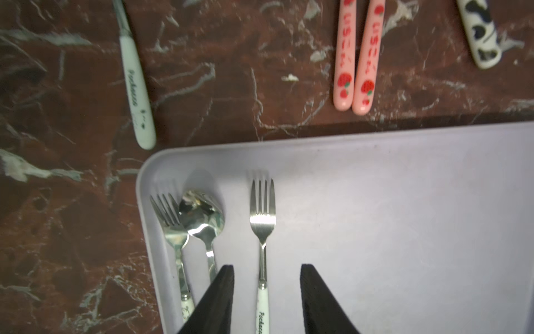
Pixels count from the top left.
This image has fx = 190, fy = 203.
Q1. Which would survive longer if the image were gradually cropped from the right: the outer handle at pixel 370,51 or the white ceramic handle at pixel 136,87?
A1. the white ceramic handle

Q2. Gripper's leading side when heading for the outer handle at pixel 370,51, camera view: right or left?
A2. right

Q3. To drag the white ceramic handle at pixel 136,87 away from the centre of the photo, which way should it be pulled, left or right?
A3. left

